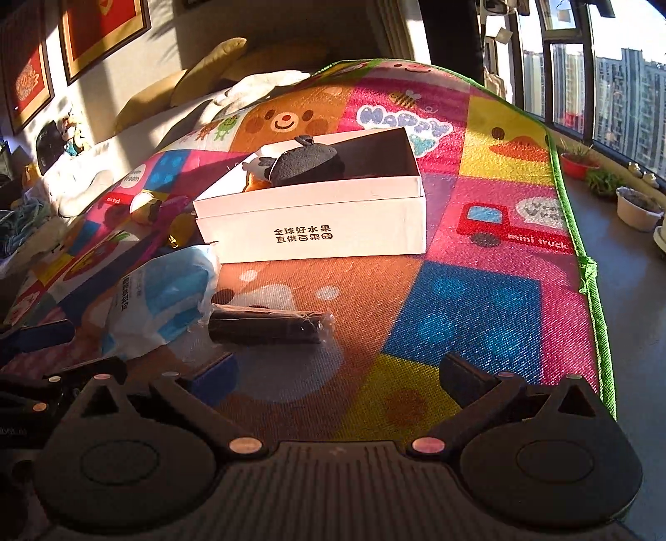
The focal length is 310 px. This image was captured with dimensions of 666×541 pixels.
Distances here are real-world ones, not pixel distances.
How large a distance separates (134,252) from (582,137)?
9.789 ft

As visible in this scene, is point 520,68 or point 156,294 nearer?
point 156,294

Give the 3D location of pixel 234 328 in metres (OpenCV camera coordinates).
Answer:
(-0.068, 0.032, 0.196)

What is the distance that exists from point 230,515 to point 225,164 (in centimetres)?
53.9

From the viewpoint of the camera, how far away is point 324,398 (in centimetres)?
16.0

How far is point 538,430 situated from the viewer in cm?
5.2

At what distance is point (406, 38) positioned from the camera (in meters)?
0.625

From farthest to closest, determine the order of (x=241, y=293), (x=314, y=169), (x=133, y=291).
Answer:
(x=314, y=169), (x=241, y=293), (x=133, y=291)

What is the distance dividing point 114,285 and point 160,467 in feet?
1.138

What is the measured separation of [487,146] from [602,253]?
3.787 feet

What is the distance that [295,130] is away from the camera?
0.454 m

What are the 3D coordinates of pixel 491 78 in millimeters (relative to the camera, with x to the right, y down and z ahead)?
(685, -902, 1040)

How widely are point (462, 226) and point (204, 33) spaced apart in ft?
4.801

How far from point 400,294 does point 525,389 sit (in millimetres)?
144

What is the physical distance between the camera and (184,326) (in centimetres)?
20.6

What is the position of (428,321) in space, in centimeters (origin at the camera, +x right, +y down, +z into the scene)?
(5.8, 2.6, 19.4)

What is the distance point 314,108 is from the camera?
17.84 inches

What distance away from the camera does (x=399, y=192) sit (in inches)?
8.67

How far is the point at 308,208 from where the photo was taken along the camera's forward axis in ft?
0.777

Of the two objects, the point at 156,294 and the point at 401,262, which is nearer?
the point at 156,294

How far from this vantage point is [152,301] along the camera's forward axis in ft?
0.609

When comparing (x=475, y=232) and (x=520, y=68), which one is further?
(x=520, y=68)

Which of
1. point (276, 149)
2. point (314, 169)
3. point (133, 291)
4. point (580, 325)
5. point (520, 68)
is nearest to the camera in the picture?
point (580, 325)
